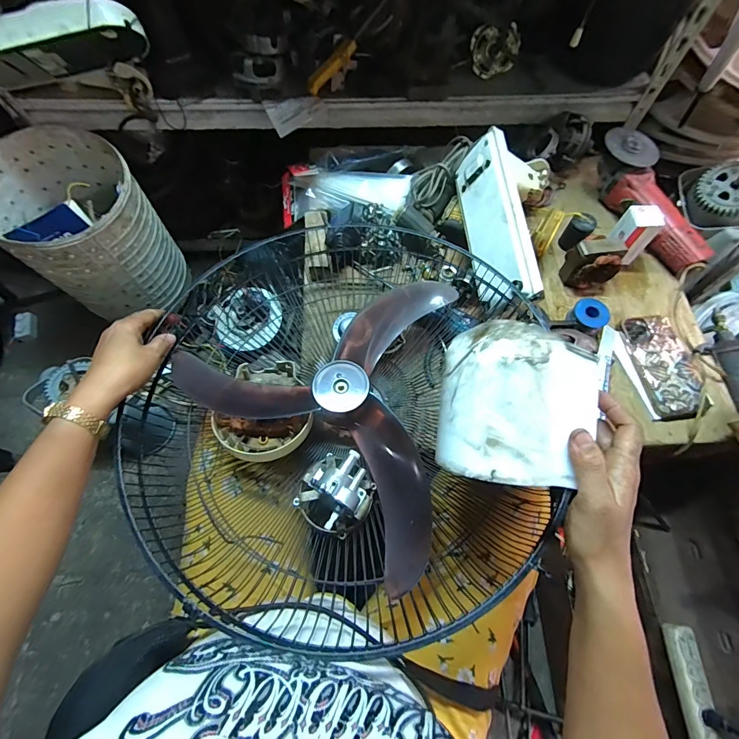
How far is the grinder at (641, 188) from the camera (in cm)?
66.5
